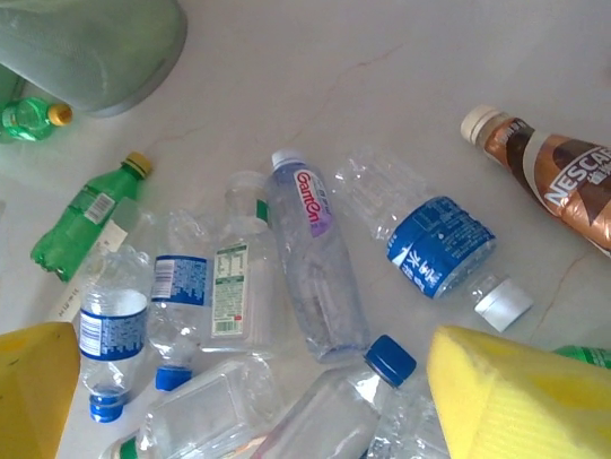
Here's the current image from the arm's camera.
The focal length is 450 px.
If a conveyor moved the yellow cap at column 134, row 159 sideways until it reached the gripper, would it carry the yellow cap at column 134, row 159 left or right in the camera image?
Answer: right
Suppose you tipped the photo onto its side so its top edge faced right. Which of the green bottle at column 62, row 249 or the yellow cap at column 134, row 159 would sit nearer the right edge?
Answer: the yellow cap
